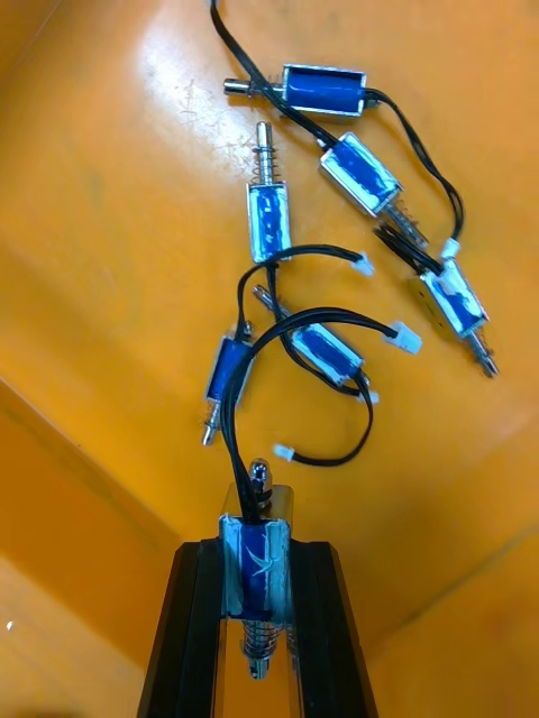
Tell me how far it is between the point at x=392, y=275 and the point at x=92, y=318.
a) 24 cm
b) 13 cm
Answer:
b
please estimate depth for the point at x=154, y=264
a) 19 cm
b) 12 cm
Answer:
a
Please report the distance between the lens and the point at x=501, y=204.
a) 10 cm
b) 18 cm
Answer:
b
